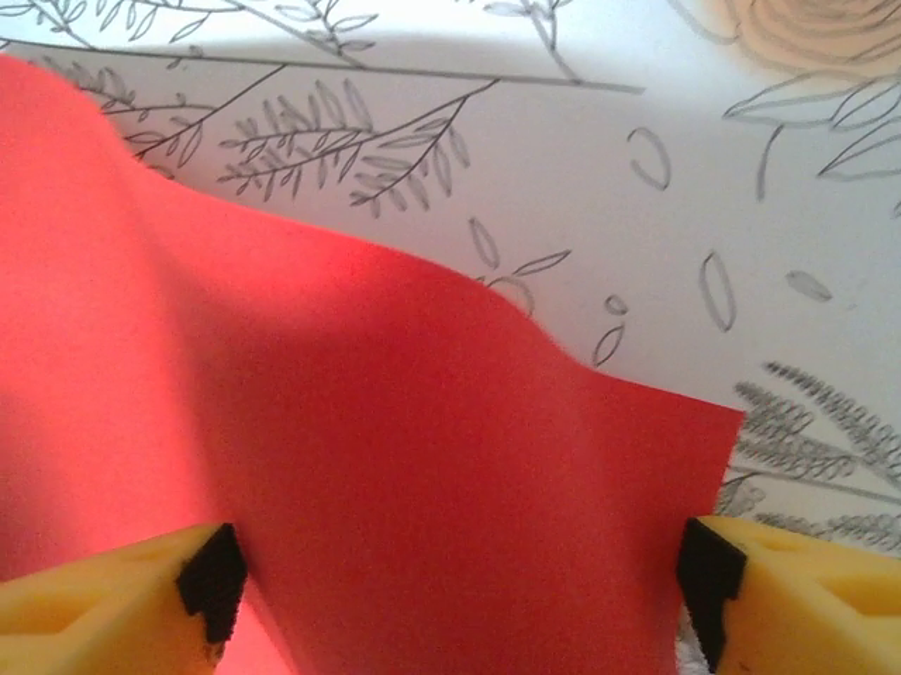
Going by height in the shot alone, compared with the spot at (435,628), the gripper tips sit higher.
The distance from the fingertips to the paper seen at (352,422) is 2.9 cm.
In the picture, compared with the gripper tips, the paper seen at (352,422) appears higher.
